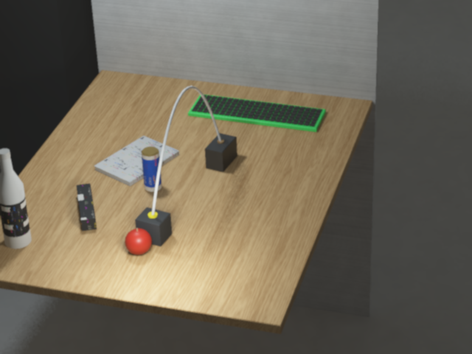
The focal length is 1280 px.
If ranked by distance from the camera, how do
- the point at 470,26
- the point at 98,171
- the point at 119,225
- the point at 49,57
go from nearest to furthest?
the point at 119,225 < the point at 98,171 < the point at 49,57 < the point at 470,26

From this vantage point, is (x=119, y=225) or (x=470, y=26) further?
(x=470, y=26)

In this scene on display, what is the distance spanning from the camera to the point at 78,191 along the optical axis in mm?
3784

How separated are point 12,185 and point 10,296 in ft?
4.927

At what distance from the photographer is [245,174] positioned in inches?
153.70

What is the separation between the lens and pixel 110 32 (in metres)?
4.404

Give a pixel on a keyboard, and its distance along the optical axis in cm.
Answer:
(259, 113), 417.8 cm

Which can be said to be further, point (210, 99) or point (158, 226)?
point (210, 99)

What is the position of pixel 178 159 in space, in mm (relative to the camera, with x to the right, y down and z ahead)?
(-180, -54, 3988)

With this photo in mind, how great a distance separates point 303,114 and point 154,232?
81.1cm

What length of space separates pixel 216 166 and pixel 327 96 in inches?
22.68

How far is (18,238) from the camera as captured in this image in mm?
3605

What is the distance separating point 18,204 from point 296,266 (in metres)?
0.788

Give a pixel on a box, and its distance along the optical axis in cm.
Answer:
(86, 207), 371.1 cm

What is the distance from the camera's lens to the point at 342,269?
15.328 feet

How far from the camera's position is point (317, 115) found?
13.623ft

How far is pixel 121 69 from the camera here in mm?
4476

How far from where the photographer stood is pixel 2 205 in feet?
11.639

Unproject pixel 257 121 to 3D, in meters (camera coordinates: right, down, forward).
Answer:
(0.070, -0.180, 4.141)
